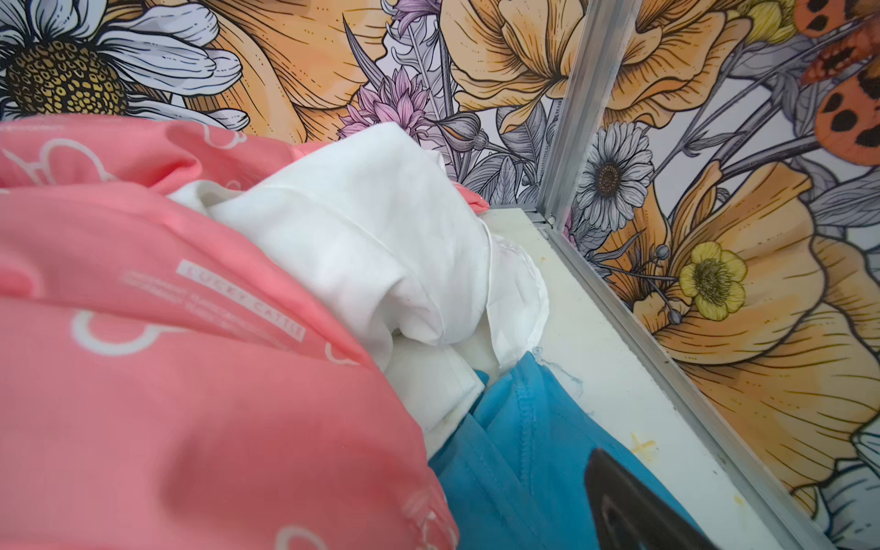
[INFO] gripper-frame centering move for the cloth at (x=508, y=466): 41 mm right, then 58 mm down
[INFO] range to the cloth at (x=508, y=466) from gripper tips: 82 mm
